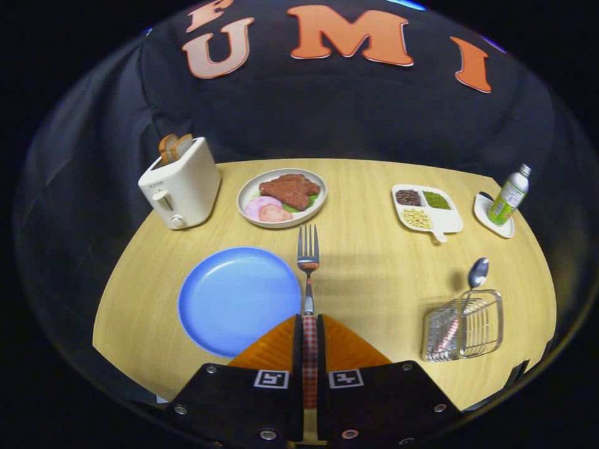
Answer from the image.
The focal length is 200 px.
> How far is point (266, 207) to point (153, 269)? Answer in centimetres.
Around 30.3 cm, point to point.
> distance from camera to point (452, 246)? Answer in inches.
Maybe 12.5 in.
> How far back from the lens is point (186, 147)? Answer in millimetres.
391 mm from the camera.
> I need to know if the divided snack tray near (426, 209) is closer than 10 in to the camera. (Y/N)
N
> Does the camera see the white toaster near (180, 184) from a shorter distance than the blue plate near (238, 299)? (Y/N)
N
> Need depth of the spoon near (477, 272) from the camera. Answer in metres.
The spoon near (477, 272) sits about 0.190 m away.
